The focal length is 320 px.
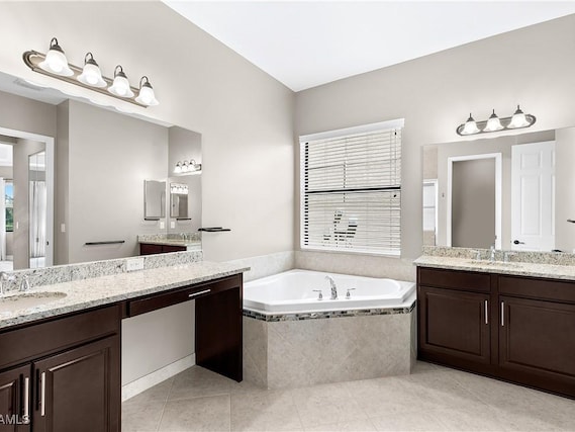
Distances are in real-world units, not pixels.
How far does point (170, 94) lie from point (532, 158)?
3.01m

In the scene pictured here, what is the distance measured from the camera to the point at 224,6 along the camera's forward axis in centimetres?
247

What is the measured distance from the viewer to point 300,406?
2.15 metres

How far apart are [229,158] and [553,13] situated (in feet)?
9.55

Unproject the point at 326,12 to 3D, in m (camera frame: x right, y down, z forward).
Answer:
(0.31, -1.60, 2.55)

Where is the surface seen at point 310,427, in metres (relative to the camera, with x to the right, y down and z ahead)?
(0.14, 1.26, 1.93)

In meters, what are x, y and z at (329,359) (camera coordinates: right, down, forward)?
(0.32, 1.09, 2.47)

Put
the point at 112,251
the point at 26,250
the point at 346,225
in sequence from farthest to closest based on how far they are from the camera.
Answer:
the point at 346,225 > the point at 112,251 > the point at 26,250

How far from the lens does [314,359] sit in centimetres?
243

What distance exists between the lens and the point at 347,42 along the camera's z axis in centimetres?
297

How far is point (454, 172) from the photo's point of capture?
3073 mm

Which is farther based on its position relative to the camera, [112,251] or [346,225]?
[346,225]

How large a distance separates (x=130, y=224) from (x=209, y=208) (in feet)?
2.44

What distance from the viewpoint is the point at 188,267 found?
2452 millimetres

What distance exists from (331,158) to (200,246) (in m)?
1.93

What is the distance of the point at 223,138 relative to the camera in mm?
3009

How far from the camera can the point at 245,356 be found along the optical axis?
246cm

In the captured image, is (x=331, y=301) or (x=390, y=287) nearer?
(x=331, y=301)

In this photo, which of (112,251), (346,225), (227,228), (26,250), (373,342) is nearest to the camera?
(26,250)

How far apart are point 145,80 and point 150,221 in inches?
38.7

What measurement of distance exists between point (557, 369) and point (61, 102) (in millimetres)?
3647

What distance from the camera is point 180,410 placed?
2.10 metres
